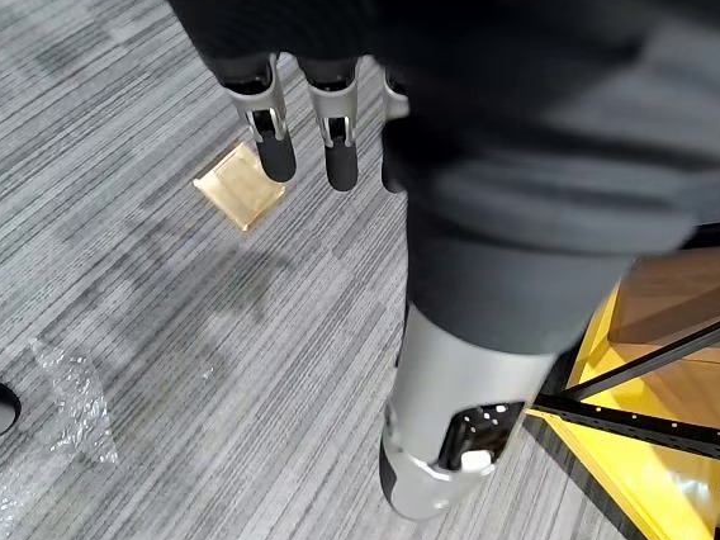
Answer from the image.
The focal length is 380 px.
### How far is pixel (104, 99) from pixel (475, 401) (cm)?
74.3 centimetres

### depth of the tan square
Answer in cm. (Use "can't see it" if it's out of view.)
67.9 centimetres

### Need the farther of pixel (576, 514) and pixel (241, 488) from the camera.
pixel (576, 514)

